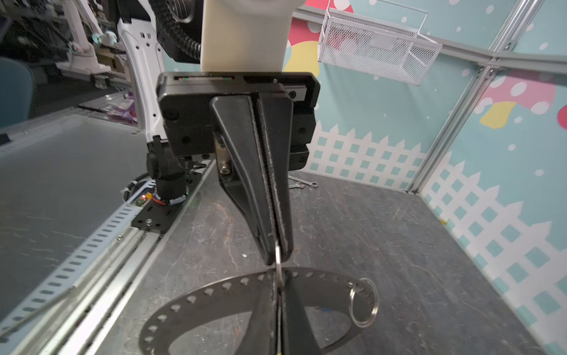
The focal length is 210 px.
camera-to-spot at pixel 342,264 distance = 0.44m
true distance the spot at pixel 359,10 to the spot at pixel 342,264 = 0.60m
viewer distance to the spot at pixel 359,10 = 0.53m
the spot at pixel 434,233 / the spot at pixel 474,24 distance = 0.54m
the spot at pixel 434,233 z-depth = 0.58m
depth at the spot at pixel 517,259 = 0.47m
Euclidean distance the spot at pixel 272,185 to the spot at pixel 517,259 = 0.66m
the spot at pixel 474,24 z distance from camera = 0.55m
